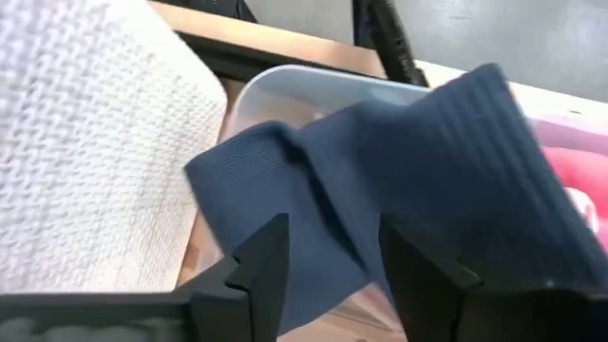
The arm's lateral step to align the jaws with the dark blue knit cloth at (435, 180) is 0.037 m to the right.
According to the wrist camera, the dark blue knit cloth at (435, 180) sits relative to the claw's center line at 0.010 m up.
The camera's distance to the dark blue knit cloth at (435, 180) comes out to 0.118 m.
